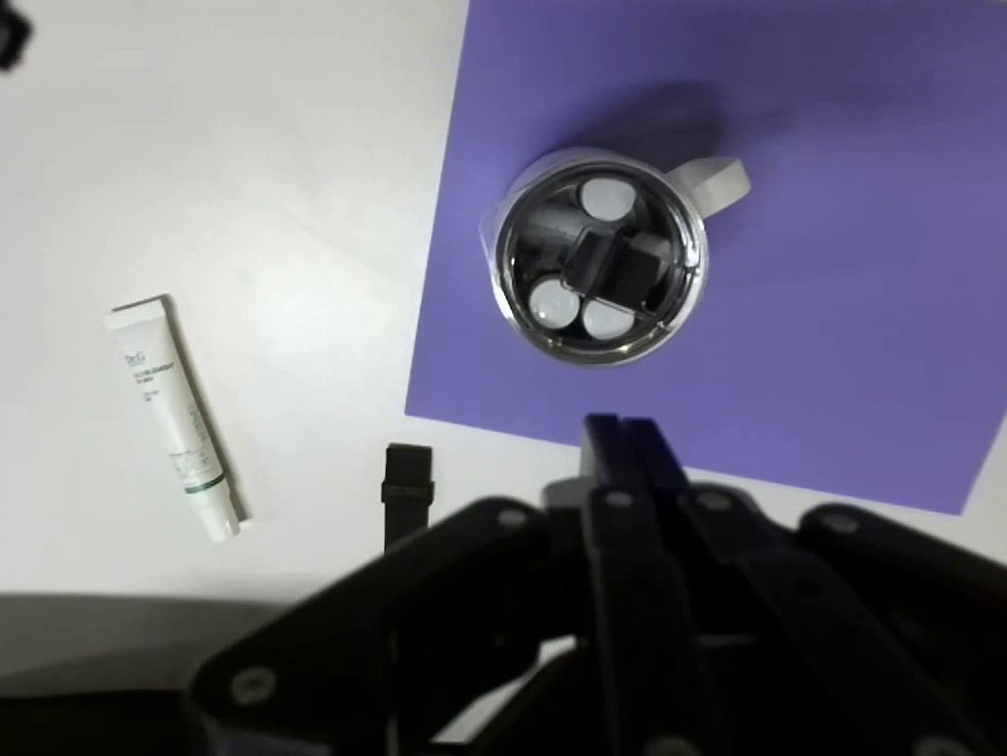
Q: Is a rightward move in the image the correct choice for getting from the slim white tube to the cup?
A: yes
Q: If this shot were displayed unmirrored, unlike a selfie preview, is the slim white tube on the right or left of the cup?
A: left
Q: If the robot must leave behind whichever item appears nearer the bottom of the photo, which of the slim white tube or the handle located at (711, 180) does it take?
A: the handle
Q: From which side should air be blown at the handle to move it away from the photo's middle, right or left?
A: left
